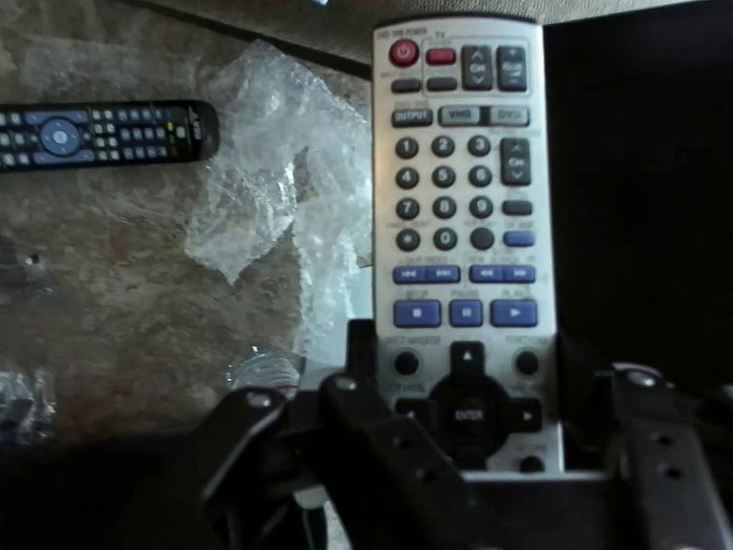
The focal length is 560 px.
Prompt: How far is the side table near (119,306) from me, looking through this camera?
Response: 48.8 centimeters

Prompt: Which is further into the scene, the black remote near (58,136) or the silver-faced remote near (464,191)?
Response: the black remote

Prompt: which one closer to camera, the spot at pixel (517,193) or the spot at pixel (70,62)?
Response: the spot at pixel (517,193)

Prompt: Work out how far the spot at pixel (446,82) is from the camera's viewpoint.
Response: 16.4 centimeters

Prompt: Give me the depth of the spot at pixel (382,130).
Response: 16.5 centimeters

